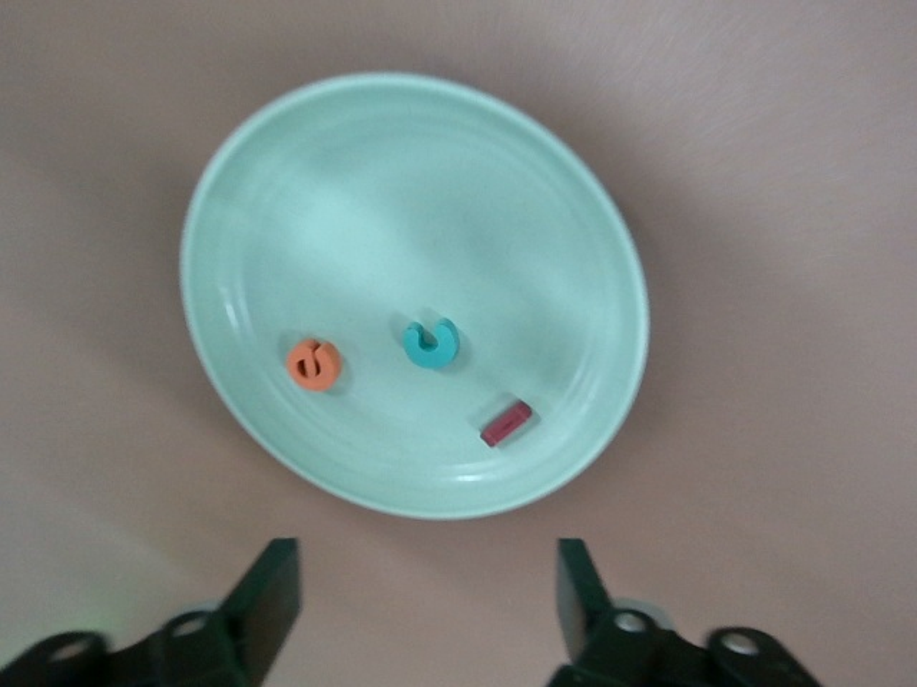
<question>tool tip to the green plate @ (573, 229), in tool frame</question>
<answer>Right 0.054 m / up 0.104 m / forward 0.062 m.</answer>
